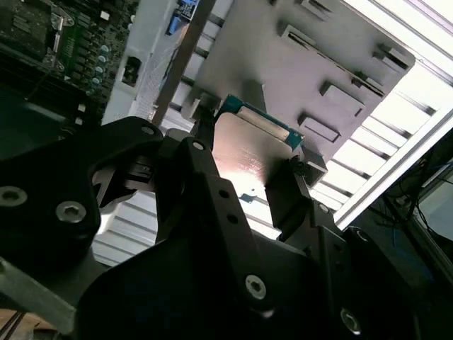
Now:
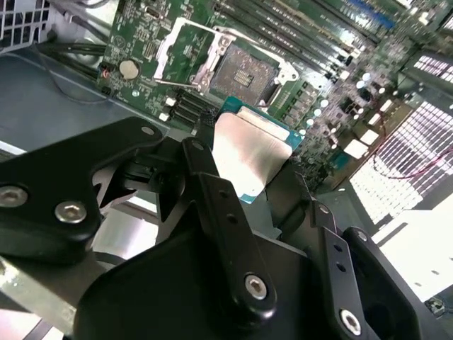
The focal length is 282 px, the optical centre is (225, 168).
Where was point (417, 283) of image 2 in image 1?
hidden
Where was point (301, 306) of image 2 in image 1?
on the gripper
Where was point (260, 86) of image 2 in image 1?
[41, 33]
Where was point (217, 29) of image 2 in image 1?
out of view
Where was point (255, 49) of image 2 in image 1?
out of view
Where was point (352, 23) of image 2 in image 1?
out of view
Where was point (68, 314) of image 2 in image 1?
on the gripper
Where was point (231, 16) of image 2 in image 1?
out of view
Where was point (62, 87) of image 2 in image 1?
out of view
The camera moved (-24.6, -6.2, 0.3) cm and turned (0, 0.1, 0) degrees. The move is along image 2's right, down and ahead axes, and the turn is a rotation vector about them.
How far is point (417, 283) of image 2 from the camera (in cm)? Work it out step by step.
Match in image 1: hidden, so can't triangulate
Depth by eye ≈ 52.0 cm
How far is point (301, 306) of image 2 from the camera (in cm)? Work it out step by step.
Match in image 1: it moves with the camera, so can't triangulate
Depth by eye ≈ 7.0 cm
